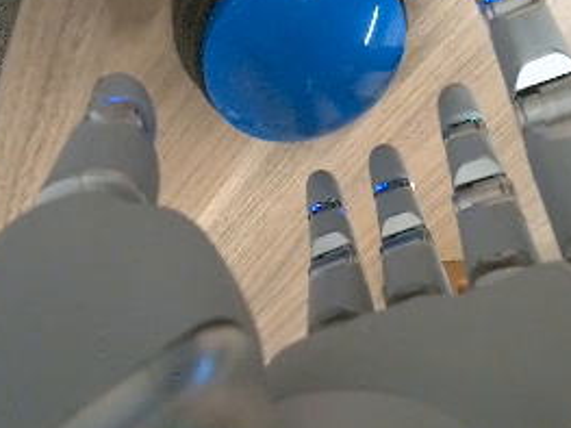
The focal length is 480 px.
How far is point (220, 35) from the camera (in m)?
0.149
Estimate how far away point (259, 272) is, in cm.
32.7
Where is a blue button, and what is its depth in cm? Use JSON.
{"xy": [307, 20], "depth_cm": 14.9}
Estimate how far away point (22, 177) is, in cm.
22.0
